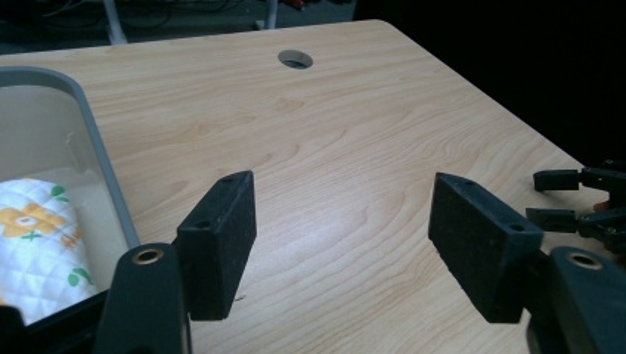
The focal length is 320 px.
### Is the camera closer to the spot at (377, 335) than to the cloth at (36, 236)?
nope

### I want to know how far the spot at (511, 266) is from the camera. I need it in metres. Reply in plain English.
From the viewpoint of this photo, the spot at (511, 266) is 0.069 meters away.

### what depth is the spot at (298, 303) at
I need it in metres. Reply in plain English.
The spot at (298, 303) lies at roughly 0.232 meters from the camera.

### Give the 3D distance separating the cloth at (36, 236) and the spot at (186, 124). I need it in metres. Reply in plain English.
The cloth at (36, 236) and the spot at (186, 124) sit about 0.171 meters from each other.

### Figure out whether the spot at (391, 130) or the spot at (186, 124) is nearer the camera. Reply in plain English.
Looking at the spot at (186, 124) and the spot at (391, 130), what sits nearer the lens is the spot at (186, 124).

### How far back from the lens is the spot at (81, 176), in metres? Reply in plain English.
The spot at (81, 176) is at a depth of 0.258 meters.

### How far off is the spot at (476, 152) from whoever took this picture, in metres? Reply in plain English.
The distance from the camera to the spot at (476, 152) is 0.393 meters.

### Quick check: how far is the spot at (391, 130) from the spot at (81, 176), in metres? Reply in plain English.
A straight line from the spot at (391, 130) to the spot at (81, 176) would be 0.315 meters long.

